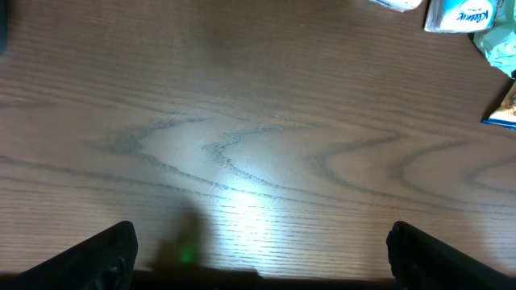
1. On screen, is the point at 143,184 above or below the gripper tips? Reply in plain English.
The point at 143,184 appears above the gripper tips in the 2D image.
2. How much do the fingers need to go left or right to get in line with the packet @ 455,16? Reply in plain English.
I'd say 0.175 metres to the right.
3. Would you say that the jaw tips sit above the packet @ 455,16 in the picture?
No.
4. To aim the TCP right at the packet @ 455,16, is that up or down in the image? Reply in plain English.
The answer is up.
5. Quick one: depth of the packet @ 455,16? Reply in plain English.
Estimated at 0.231 metres.
